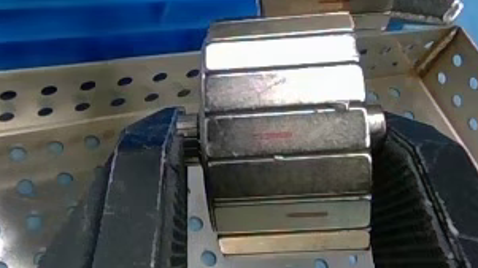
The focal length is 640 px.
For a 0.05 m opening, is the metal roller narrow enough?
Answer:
Yes
